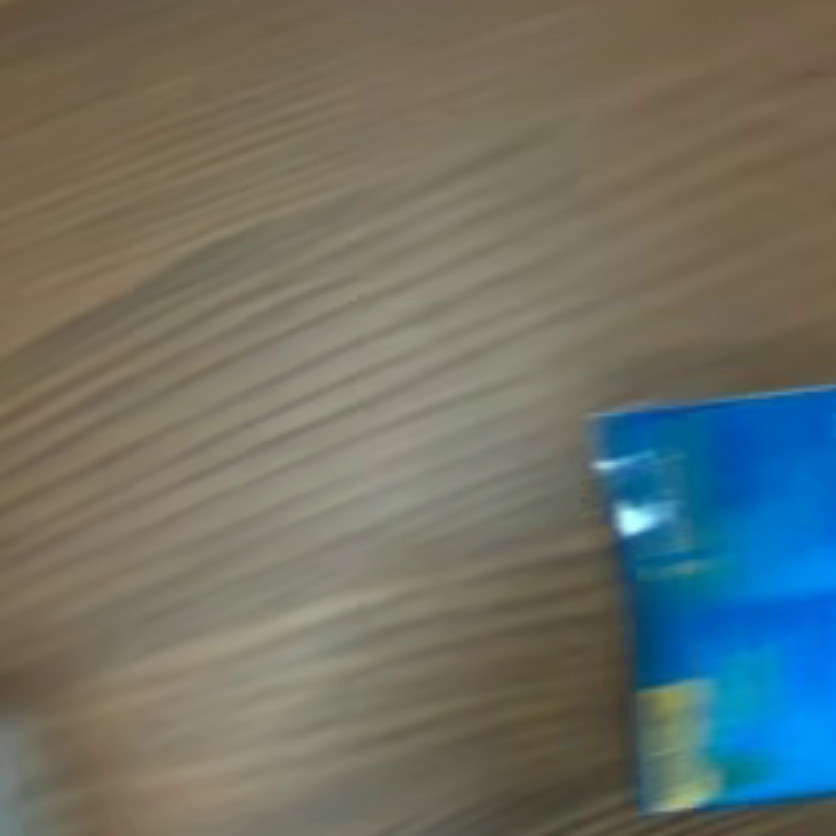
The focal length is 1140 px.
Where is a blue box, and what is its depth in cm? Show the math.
Pixel: (764, 484)
Edge pixels: (755, 395), (801, 795)
Size in pixels = √((801 − 755)² + (795 − 395)²) = 403 px
Real size ≈ 11.0 cm
Distance = focal length × real size / size in pixels = 1140 × 11.0 / 403 = 31.1 cm
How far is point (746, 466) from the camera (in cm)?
31.3
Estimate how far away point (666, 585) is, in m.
0.312
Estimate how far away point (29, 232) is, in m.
0.370
